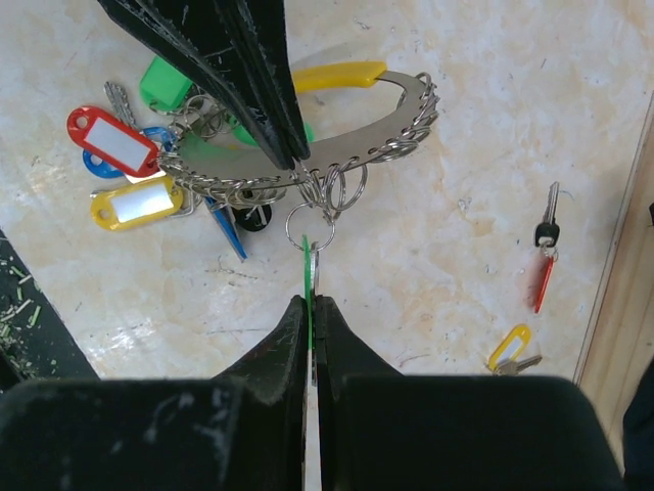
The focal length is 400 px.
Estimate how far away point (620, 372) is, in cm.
33.1
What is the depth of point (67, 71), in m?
0.200
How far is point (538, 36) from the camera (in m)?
0.284
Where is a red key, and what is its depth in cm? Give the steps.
Position in the image: (94, 128)
Endpoints: (103, 160), (124, 125)
Span in pixels = √((124 - 103)² + (160 - 125)²) = 41 px
Actual span ≈ 2.1 cm
Distance from the camera = focal length · actual span / span in pixels = 400 · 2.1 / 41 = 20.5 cm
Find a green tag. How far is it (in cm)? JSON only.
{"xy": [165, 87], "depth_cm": 20.4}
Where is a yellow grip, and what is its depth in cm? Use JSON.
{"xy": [358, 74], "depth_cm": 22.9}
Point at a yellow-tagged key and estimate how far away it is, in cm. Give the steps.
Position in the image: (135, 205)
Endpoints: (92, 217), (181, 192)
Span in pixels = √((181 - 92)² + (217 - 192)²) = 92 px
Actual span ≈ 4.9 cm
Distance from the camera = focal length · actual span / span in pixels = 400 · 4.9 / 92 = 21.3 cm
